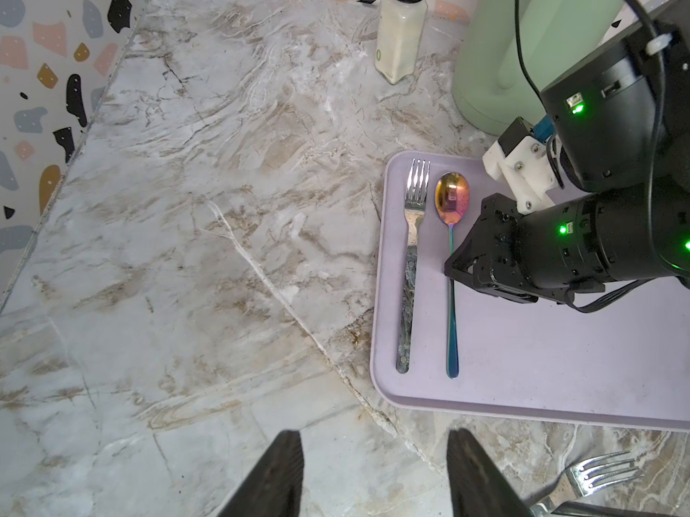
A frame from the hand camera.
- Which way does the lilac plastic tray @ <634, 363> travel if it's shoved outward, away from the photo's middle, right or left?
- right
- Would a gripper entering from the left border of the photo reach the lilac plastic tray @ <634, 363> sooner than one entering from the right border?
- no
